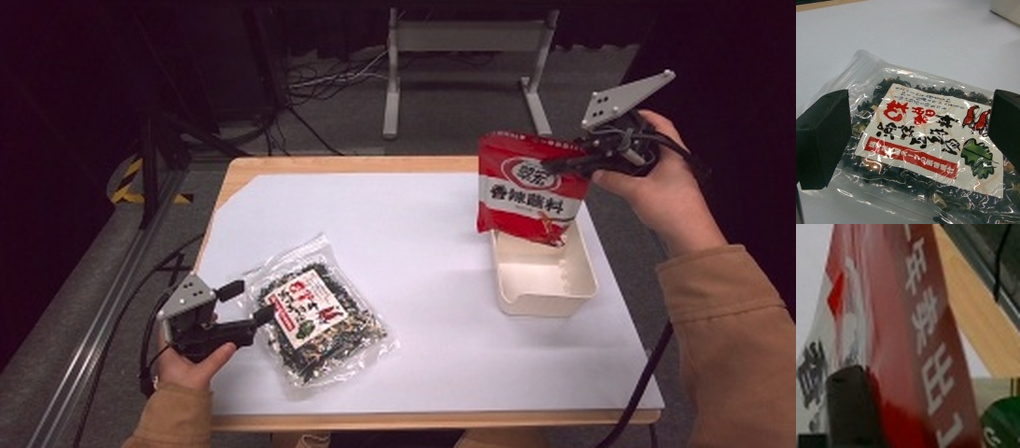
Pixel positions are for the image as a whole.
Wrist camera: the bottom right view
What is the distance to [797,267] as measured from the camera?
0.445m

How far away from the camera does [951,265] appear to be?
534 millimetres

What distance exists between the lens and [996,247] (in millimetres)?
1618

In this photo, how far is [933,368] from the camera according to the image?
0.072m

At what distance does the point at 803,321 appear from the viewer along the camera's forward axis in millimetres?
419

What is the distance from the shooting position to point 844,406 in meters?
0.091

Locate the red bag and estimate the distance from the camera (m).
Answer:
(915,359), 0.078 m

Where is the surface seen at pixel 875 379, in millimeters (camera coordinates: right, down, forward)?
(-7, 8, 94)

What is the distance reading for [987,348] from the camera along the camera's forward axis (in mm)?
488

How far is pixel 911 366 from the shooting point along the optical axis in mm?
79
